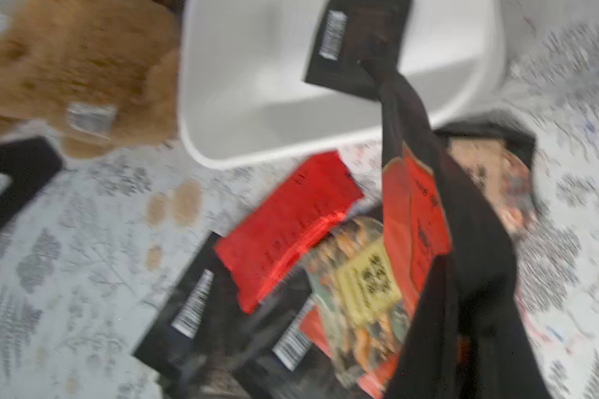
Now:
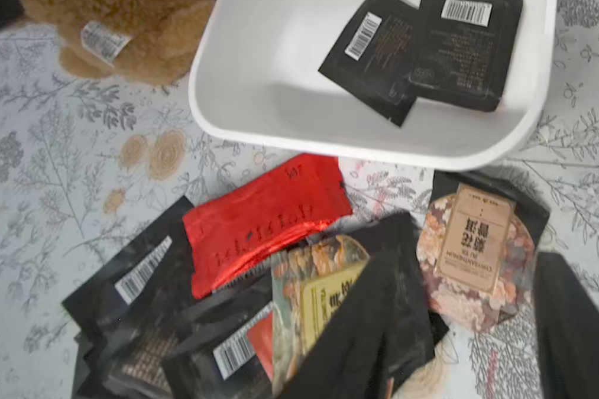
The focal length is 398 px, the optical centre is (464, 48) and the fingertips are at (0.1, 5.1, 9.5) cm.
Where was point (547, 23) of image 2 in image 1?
out of view
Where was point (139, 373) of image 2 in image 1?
[216, 389]
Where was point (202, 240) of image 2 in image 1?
[238, 263]
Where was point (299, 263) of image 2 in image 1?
[328, 254]
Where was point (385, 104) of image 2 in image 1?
[370, 89]
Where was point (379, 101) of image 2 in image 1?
[365, 89]
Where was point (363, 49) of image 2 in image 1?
[338, 48]
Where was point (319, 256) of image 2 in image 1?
[343, 242]
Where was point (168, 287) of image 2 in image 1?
[219, 312]
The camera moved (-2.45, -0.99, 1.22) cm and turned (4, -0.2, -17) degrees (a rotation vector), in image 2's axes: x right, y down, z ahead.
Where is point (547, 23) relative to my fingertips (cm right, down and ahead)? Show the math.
Same point in image 1: out of view, so can't triangulate
Estimated depth: about 21.2 cm
Right of the camera = (x - centre x) * depth / focal length = (547 - 464) * 21.2 / 398 = 4.4 cm
Down from the camera = (y - centre y) * depth / focal length = (23 - 48) * 21.2 / 398 = -1.3 cm
From the fingertips = (right, down, depth) - fingertips = (4.4, -1.3, 21.2) - (0.1, 5.1, 9.5) = (4.3, -6.4, 11.7) cm
Between the fingers? no
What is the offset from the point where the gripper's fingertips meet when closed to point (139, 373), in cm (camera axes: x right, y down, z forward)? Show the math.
Same point in image 1: (216, 389)
Lens distortion: small, but non-square pixels can throw off triangulation
Estimated depth: about 23.2 cm
Right of the camera: about -19.0 cm
Down from the camera: about 17.7 cm
From the fingertips = (right, down, depth) - fingertips = (-19.0, 17.7, 23.2) - (0.1, 5.1, 9.5) = (-19.1, 12.6, 13.7) cm
Between the fingers? no
